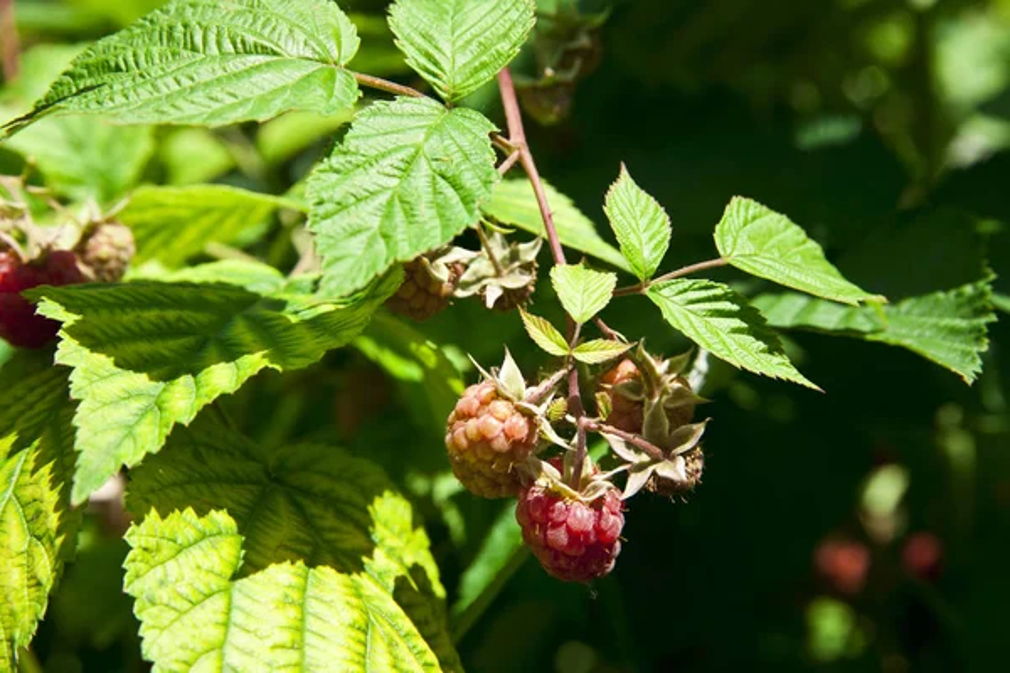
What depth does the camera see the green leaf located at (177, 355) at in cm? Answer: 26.9
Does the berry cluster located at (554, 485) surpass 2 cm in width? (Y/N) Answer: Y
